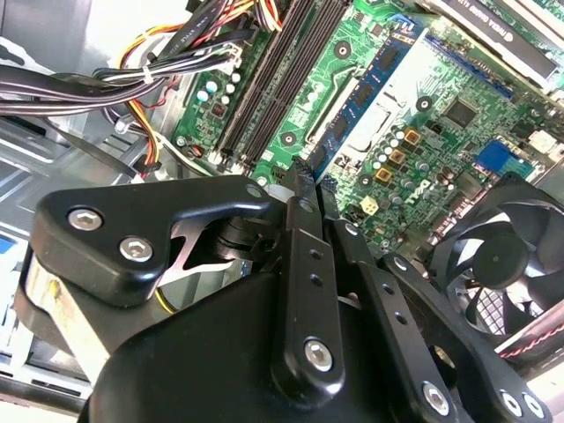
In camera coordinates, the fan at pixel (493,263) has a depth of 21.7cm.
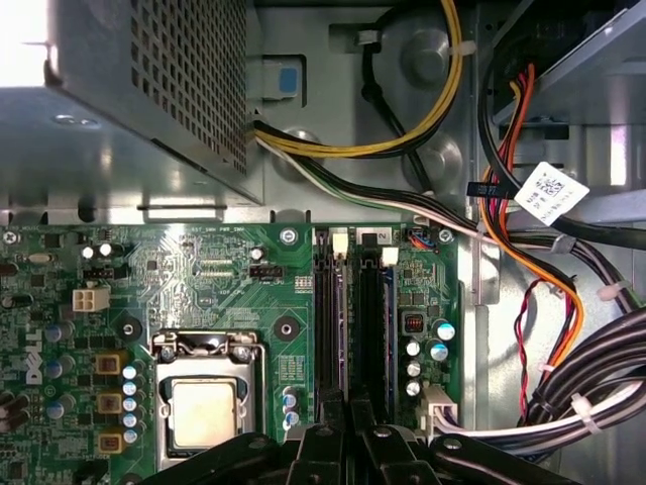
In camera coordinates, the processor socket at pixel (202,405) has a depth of 18.2cm.
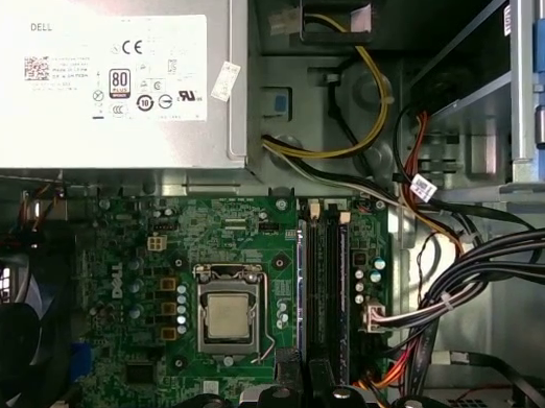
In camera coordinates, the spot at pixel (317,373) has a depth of 12.8cm.
